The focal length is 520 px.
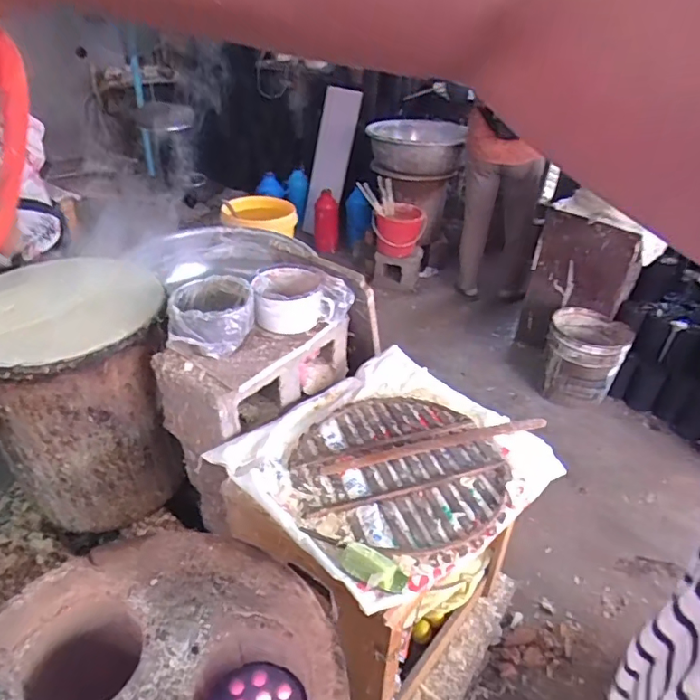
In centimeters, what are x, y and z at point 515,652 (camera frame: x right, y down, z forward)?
(40.4, 73.6, 126.1)

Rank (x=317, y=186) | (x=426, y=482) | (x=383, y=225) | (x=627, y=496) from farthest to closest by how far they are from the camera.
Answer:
(x=317, y=186) > (x=383, y=225) > (x=627, y=496) > (x=426, y=482)

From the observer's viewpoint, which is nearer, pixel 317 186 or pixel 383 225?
pixel 383 225

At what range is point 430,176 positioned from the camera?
250.4 cm

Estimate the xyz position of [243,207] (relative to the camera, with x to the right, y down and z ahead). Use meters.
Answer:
(-0.357, -0.479, 1.743)

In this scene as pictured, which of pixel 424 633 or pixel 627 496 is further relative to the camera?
pixel 627 496

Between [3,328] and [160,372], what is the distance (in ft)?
0.887

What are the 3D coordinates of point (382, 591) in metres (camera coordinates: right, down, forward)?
(0.044, 0.329, 0.705)

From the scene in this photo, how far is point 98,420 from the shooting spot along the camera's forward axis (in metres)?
0.975

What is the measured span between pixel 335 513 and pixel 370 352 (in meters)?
0.465

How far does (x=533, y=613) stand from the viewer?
1.359 m

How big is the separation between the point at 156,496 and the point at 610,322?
1703 mm

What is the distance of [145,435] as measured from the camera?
3.531 feet

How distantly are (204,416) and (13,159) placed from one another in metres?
0.802

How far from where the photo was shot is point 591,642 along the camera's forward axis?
1302 mm

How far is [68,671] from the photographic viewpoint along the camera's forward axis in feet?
1.934

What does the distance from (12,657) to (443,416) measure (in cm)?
74.8

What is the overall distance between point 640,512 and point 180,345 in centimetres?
148.7

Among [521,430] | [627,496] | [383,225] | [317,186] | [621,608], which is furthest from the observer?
[317,186]

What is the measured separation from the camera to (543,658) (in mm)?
1254

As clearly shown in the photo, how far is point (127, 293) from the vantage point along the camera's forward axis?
3.327 ft

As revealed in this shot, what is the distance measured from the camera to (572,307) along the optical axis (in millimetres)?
2018
